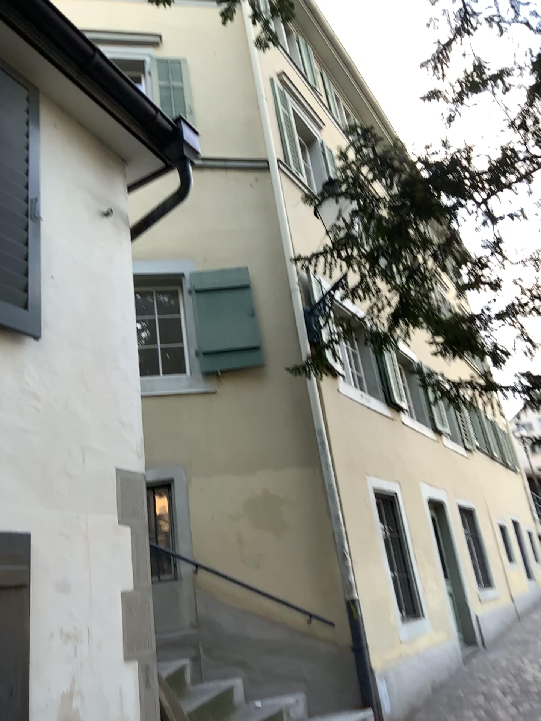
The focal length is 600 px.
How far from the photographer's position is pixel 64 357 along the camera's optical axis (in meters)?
3.15

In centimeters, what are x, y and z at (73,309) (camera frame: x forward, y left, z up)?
(334, 110, 27)

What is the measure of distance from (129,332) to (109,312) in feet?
0.57

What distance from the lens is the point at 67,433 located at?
3.00 metres

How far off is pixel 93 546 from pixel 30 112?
2412 millimetres

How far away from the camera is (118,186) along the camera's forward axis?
4.16 m

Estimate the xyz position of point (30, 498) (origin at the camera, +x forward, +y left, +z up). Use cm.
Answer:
(268, 107, -62)

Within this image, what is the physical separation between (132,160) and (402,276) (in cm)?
225

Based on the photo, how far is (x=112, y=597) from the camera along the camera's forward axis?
294 centimetres

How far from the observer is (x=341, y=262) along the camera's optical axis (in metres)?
3.02

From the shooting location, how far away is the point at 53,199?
11.4 ft

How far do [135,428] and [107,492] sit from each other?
0.45 metres

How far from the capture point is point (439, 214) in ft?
10.3

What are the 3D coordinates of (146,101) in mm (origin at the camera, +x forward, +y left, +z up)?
(4035, 836, 1721)

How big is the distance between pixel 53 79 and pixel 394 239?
225 centimetres

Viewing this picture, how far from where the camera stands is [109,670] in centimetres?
278

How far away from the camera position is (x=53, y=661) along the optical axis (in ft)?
8.27
